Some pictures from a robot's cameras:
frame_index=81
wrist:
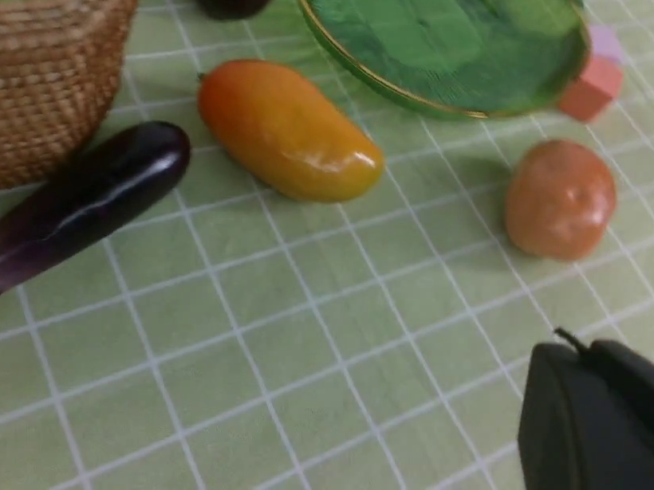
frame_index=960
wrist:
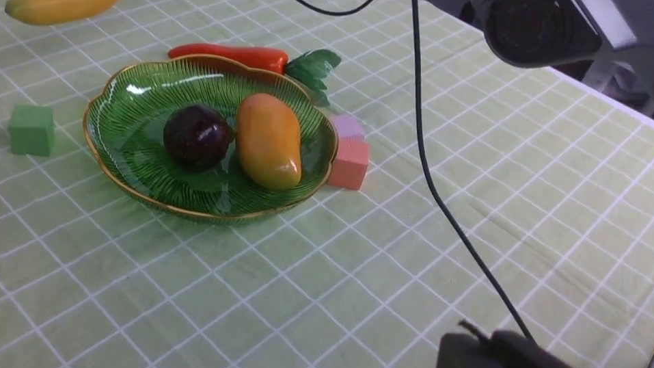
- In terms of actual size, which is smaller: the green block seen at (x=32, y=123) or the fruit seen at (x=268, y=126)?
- the green block
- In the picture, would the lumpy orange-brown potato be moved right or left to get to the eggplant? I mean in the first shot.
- left
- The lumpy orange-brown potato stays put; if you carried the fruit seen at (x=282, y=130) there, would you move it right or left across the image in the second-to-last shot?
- right
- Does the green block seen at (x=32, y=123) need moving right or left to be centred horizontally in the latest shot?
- right
